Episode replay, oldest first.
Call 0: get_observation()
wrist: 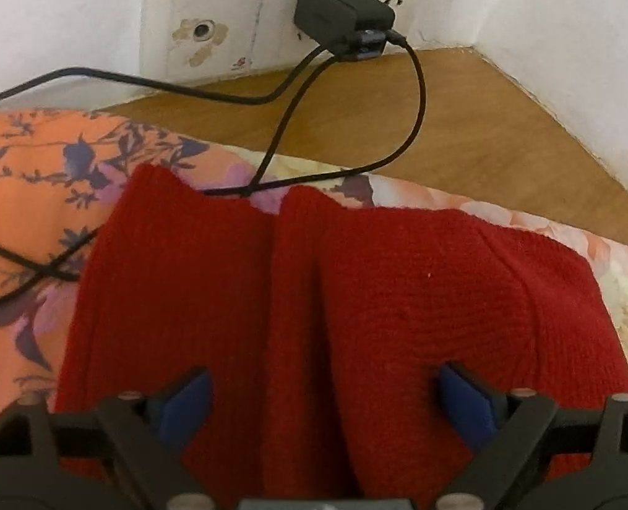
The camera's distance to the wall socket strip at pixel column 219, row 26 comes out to 302 mm.
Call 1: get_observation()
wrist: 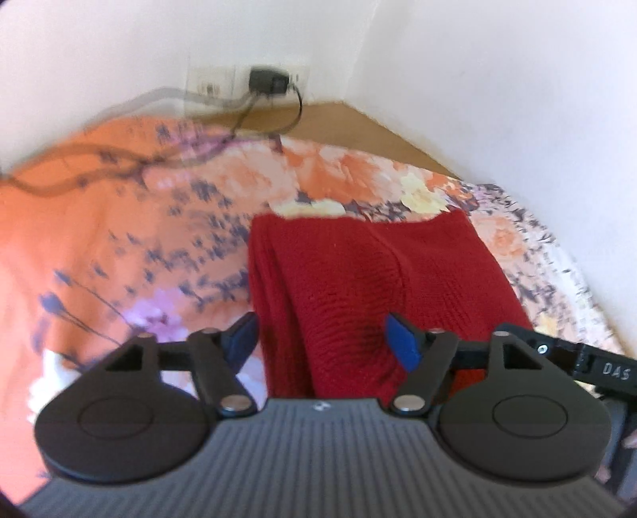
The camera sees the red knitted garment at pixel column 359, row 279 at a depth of 179 mm.
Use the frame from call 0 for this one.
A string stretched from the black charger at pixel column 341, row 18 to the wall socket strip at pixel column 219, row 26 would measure 88 mm.
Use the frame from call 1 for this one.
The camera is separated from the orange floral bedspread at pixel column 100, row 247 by 219 mm.
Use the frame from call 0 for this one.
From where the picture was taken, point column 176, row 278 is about 191 mm away.
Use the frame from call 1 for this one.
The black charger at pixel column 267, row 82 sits 434 mm from the camera.
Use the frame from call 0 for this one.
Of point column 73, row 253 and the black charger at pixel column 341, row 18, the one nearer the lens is point column 73, row 253.
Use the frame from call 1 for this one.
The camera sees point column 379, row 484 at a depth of 38 mm.
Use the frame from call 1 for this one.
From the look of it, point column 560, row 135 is 398 mm from the camera.
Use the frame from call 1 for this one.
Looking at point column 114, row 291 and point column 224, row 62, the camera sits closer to point column 114, row 291.
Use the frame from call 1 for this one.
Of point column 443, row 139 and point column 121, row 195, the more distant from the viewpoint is point column 443, row 139.
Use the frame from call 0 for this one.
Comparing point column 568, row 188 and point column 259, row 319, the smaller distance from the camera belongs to point column 259, row 319.
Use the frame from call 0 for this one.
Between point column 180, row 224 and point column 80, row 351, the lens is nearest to point column 80, row 351.
